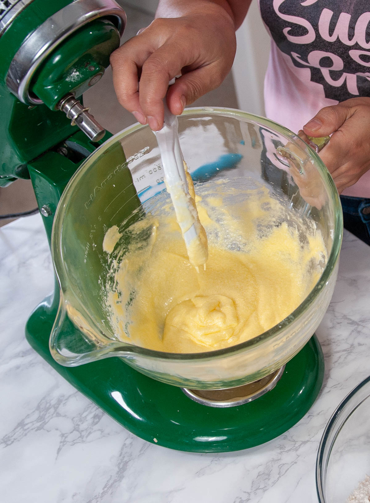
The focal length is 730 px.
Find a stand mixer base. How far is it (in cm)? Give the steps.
Position in the image: (177, 408)
Opposite edges: (30, 343), (302, 416)
Apparent size = √((302 − 30)² + (416 − 343)²) = 282 px
Physical size ≈ 23.6 cm
Depth = focal length × physical size ÷ apparent size = 730 × 23.6 ÷ 282 = 61.1 cm
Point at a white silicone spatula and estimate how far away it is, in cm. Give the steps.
Position in the image: (180, 189)
Opposite edges: (170, 82), (198, 266)
Apparent size = √((198 − 170)² + (266 − 82)²) = 186 px
Physical size ≈ 15.2 cm
Depth = focal length × physical size ÷ apparent size = 730 × 15.2 ÷ 186 = 59.7 cm
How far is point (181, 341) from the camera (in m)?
0.617
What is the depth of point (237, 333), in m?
0.613
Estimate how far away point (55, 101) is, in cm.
56.3
